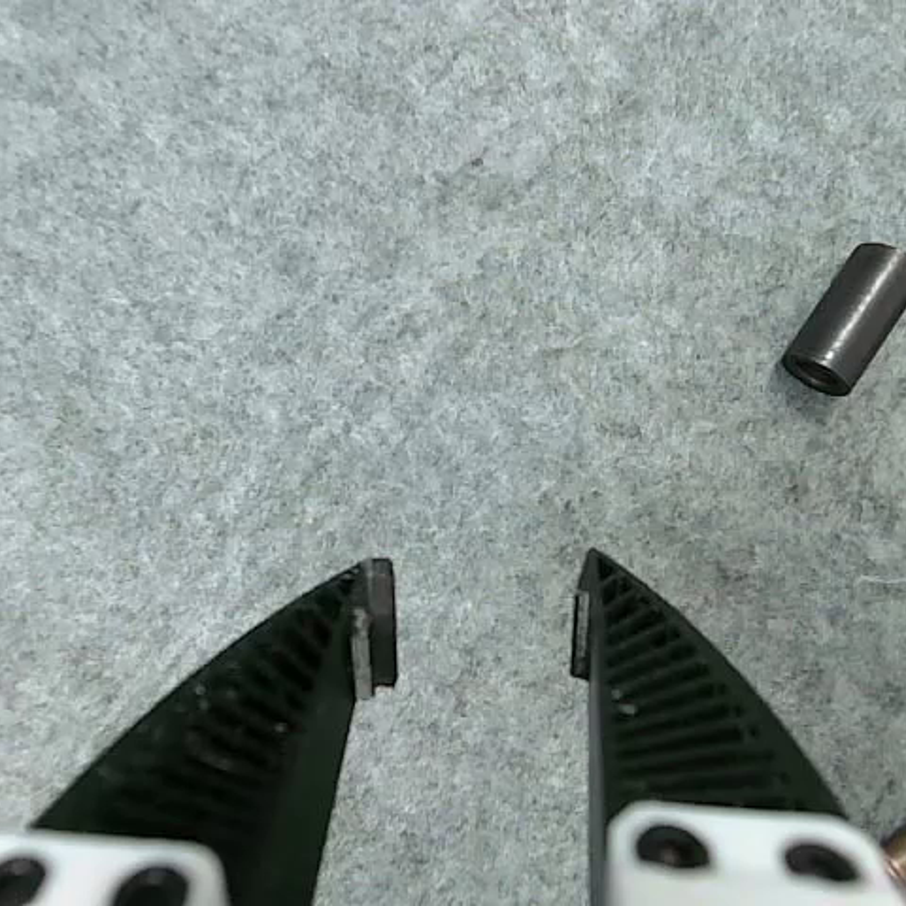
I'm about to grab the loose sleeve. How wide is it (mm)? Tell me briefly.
The real-world width of the loose sleeve is close to 16 millimeters.
